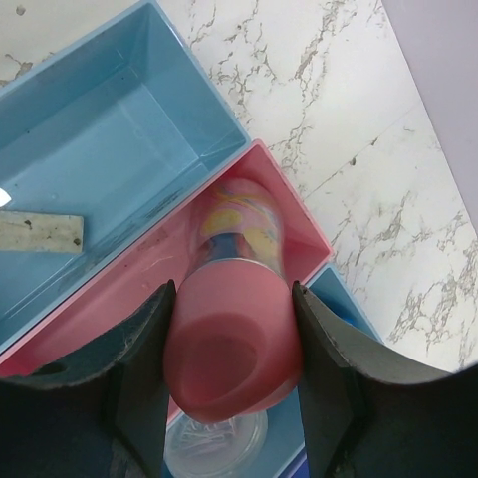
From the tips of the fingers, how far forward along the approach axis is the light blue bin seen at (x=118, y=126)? 0.112 m
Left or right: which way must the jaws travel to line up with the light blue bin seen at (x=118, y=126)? left
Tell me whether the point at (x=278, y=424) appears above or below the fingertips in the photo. below
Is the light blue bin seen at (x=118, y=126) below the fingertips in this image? no
